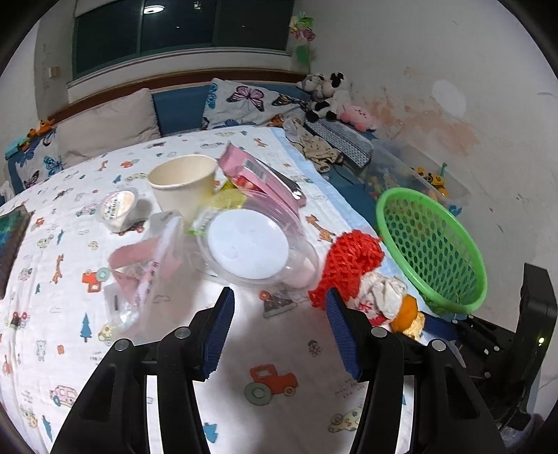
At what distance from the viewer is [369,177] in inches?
34.67

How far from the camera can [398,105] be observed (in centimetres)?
84.5

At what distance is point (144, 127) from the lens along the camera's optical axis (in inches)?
32.70

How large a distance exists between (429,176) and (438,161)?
152mm

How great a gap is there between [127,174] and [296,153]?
0.352 meters

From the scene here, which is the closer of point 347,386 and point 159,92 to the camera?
point 347,386

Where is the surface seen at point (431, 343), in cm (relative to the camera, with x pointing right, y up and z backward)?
(6.1, -4.2, -6.2)

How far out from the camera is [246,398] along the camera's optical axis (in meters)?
0.134

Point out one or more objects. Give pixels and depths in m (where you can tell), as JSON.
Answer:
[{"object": "paper cup", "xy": [181, 189], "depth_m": 0.178}, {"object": "net", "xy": [349, 258]}, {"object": "small sealed cup", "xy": [117, 208], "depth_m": 0.228}, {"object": "clear plastic tub", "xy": [251, 244]}, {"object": "clear storage box", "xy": [417, 178]}]

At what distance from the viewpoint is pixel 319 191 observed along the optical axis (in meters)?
0.340

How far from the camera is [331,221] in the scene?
29.2 centimetres

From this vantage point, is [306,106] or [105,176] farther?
[306,106]

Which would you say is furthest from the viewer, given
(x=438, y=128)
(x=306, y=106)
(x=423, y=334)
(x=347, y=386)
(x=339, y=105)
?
(x=306, y=106)

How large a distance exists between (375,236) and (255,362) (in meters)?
0.219

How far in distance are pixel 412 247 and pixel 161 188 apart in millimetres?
513

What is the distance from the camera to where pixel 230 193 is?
214 millimetres

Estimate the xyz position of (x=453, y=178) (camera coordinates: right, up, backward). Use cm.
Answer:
(77.9, 26.1, -69.5)

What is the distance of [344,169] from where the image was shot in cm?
107.2
